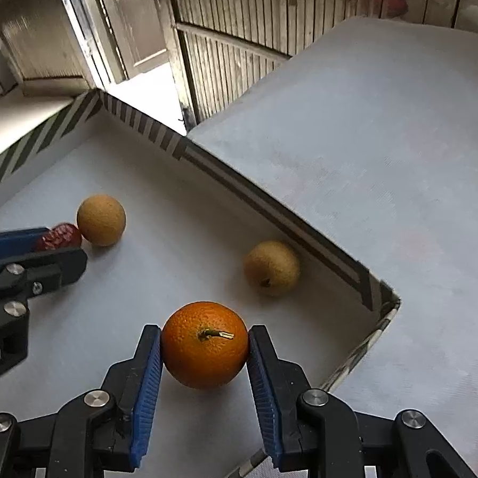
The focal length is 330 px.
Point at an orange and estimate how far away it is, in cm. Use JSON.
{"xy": [204, 343], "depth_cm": 10.6}
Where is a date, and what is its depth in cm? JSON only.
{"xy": [58, 237], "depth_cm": 15.4}
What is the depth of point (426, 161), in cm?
17.5
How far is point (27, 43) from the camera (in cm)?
151.8
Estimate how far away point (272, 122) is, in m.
0.210
